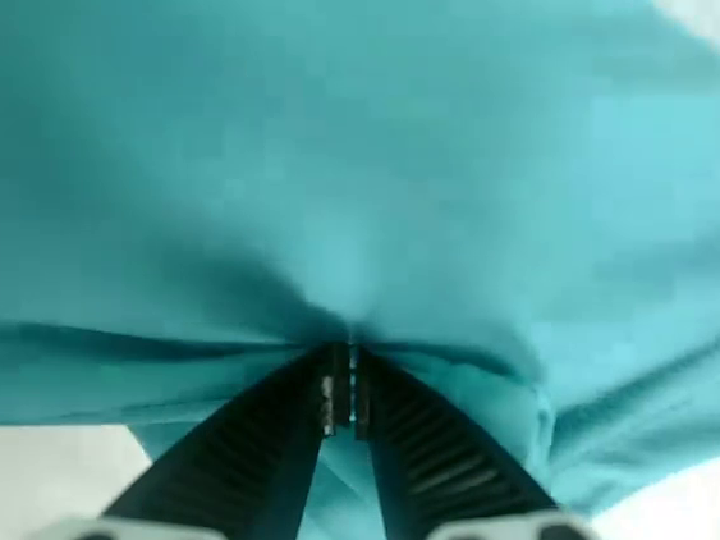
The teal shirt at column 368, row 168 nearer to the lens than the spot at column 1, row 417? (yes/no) yes
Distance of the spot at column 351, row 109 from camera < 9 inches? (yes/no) yes
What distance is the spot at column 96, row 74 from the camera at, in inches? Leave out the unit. 4.8
